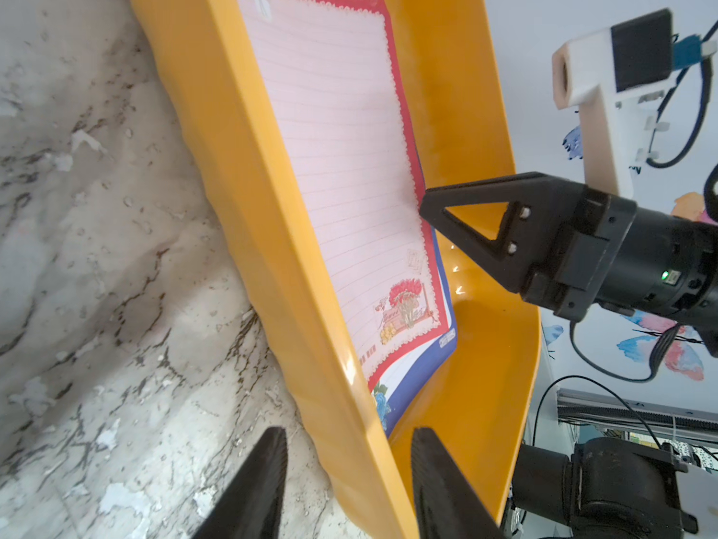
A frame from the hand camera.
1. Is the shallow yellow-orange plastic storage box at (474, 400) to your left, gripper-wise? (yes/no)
no
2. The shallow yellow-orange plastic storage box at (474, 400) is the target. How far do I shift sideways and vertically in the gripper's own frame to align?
9.8 cm to the right and 11.4 cm down
